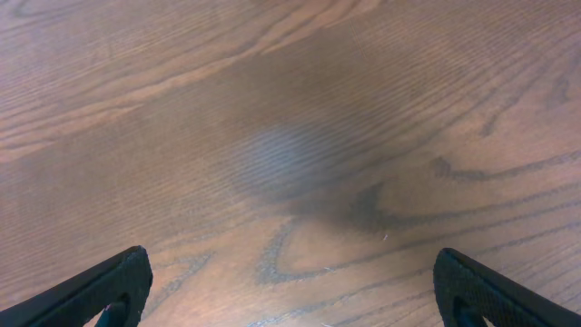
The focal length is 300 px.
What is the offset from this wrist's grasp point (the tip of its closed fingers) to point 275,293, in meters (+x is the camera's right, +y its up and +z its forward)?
(-0.010, -0.070, 0.139)

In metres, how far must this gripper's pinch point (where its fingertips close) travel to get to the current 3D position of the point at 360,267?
0.157

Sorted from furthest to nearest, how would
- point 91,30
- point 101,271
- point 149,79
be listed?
1. point 91,30
2. point 149,79
3. point 101,271

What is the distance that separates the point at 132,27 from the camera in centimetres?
36.9

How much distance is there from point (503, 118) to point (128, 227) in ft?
1.161

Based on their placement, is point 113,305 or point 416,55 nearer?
point 113,305

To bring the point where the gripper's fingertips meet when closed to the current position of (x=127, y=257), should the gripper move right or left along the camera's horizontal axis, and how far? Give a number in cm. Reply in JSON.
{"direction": "left", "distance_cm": 4.6}

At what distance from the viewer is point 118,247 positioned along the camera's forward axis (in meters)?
0.266

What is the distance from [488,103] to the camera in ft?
0.872

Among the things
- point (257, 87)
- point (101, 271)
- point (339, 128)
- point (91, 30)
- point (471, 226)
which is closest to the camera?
point (101, 271)

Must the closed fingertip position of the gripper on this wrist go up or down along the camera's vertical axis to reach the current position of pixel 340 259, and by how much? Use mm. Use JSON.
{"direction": "down", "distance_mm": 43}

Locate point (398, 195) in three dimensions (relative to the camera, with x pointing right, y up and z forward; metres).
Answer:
(0.093, -0.028, 0.248)

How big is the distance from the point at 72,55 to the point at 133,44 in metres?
0.083

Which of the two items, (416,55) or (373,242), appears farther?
(416,55)

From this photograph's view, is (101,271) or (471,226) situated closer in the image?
(101,271)

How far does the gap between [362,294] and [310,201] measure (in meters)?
0.084

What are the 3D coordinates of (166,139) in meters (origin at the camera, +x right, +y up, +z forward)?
(-0.124, 0.023, 0.301)

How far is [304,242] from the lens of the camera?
245 mm

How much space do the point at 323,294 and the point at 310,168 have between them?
105 millimetres

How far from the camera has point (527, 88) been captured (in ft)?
0.871

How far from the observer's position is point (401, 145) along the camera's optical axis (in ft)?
0.863

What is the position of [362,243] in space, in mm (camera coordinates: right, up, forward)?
(61, -66, 238)

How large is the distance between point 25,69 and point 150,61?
0.171m

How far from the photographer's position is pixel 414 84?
28.4 cm

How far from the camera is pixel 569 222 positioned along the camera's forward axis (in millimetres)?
223

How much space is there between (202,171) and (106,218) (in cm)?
10.2

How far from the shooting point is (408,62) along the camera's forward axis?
0.293 metres
